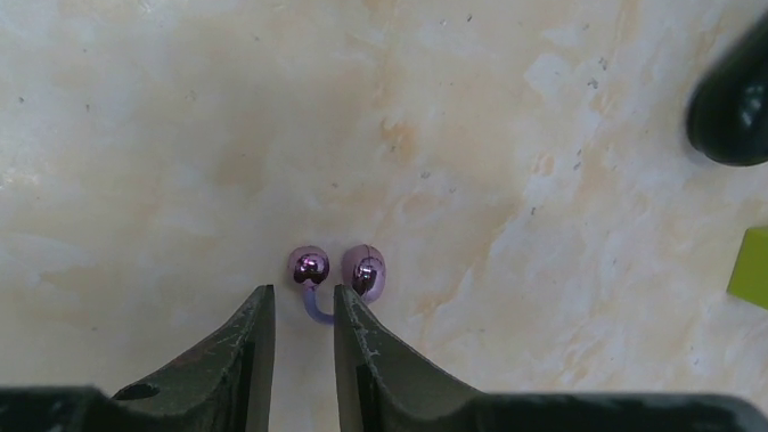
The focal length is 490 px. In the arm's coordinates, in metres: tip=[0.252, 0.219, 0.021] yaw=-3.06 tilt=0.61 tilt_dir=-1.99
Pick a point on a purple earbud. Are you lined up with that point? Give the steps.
Purple earbud: pixel (308, 266)
Going straight down, the gripper lands at: (297, 291)
Gap right in the image ~ 0.004 m
Gap up in the image ~ 0.009 m
Image right, in the arm's axes = (cos(yaw), sin(yaw)) = (cos(-3.06), sin(-3.06)) = (-0.997, -0.082)
Image up, in the arm's axes = (-sin(yaw), cos(yaw)) = (0.082, -0.997)
Move = gap right * image right + gap up * image up = 0.004 * (-0.997, -0.082) + 0.009 * (0.082, -0.997) = (-0.003, -0.009) m
Target = tip + move = (0.252, 0.219) + (-0.003, -0.009) = (0.249, 0.210) m
Length of the move = sqrt((-0.003)**2 + (-0.009)**2) = 0.009 m
Lined up (within 0.02 m)? 0.009 < 0.02, so yes
